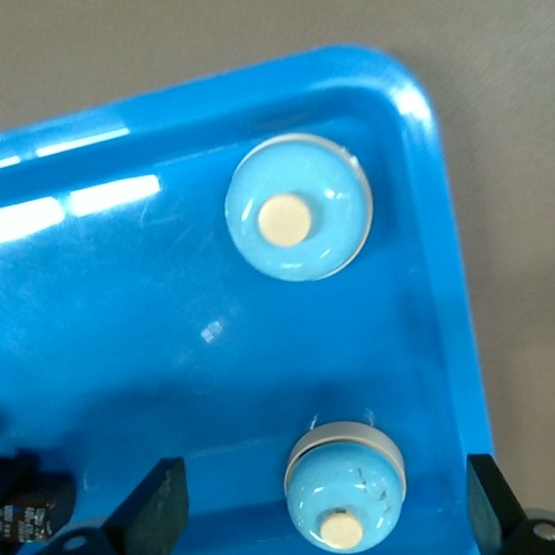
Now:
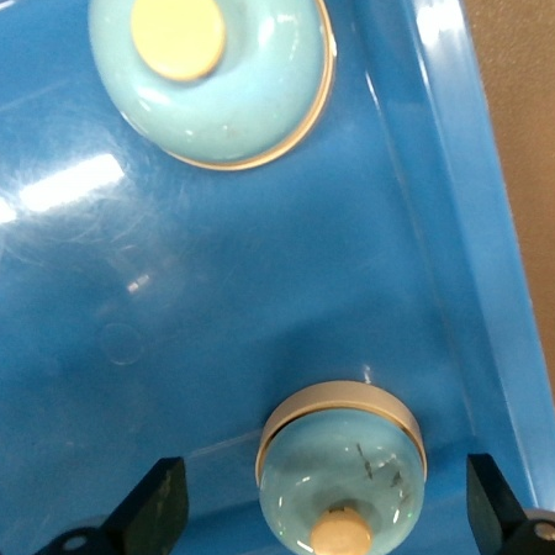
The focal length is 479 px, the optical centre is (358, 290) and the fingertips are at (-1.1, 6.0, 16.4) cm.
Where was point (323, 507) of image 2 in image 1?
[331, 509]
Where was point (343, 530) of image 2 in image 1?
[343, 526]
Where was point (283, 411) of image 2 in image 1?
[309, 438]
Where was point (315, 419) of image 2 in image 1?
[331, 448]
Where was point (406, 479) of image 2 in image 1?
[389, 496]
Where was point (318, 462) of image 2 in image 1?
[330, 478]
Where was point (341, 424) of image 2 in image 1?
[348, 453]
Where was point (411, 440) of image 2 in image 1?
[396, 469]
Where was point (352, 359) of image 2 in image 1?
[361, 406]
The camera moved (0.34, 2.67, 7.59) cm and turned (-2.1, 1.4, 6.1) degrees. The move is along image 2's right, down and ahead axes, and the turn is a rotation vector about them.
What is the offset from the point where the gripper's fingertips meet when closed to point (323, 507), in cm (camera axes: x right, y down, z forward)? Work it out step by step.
In image 1: (331, 509)
Lens distortion: small
With the camera's turn undone = (331, 509) rotated by (2.1, -1.4, -6.1) degrees = (342, 491)
Disparity in x = 342 - 323 = 19 px
Pixels from centre = 342 - 358 = -16 px
Depth = (focal length * move right - pixels from centre * move ahead) / disparity = (479 * 0.34 - (-16) * 7.59) / 19 = (162.86 - (-121.44)) / 19 = 284.3 / 19 = 15.0 cm
Right of the camera = (x - centre x) * depth / focal length = (323 - 358) * 15.0 / 479 = -1.1 cm
Down from the camera = (y - centre y) * depth / focal length = (507 - 290) * 15.0 / 479 = 6.8 cm
From the fingertips = (right, down, depth) - fingertips = (-1.1, 6.8, 15.0) - (-1.1, 6.0, 16.4) = (0.0, 0.8, -1.4) cm
Between the fingers? yes
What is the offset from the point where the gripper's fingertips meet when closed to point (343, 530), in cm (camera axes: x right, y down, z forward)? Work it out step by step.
In image 1: (343, 526)
Lens distortion: small
With the camera's turn undone = (343, 526) rotated by (2.1, -1.4, -6.1) degrees = (355, 506)
Disparity in y = 506 - 530 = -24 px
Pixels from centre = 506 - 290 = 216 px
Depth = (focal length * move down - pixels from centre * move ahead) / disparity = (479 * 2.67 - 216 * 7.59) / (-24) = (1278.93 - 1639.44) / (-24) = -360.51 / (-24) = 15.0 cm
Right of the camera = (x - centre x) * depth / focal length = (343 - 358) * 15.0 / 479 = -0.5 cm
Down from the camera = (y - centre y) * depth / focal length = (530 - 290) * 15.0 / 479 = 7.5 cm
From the fingertips = (right, down, depth) - fingertips = (-0.5, 7.5, 15.0) - (-1.1, 6.0, 16.4) = (0.6, 1.5, -1.4) cm
Between the fingers? maybe
